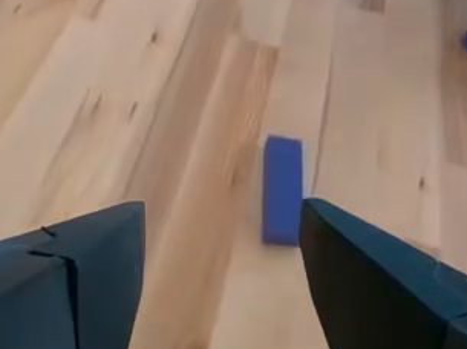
In camera coordinates, the blue block at [282, 149] has a depth of 35 centimetres.
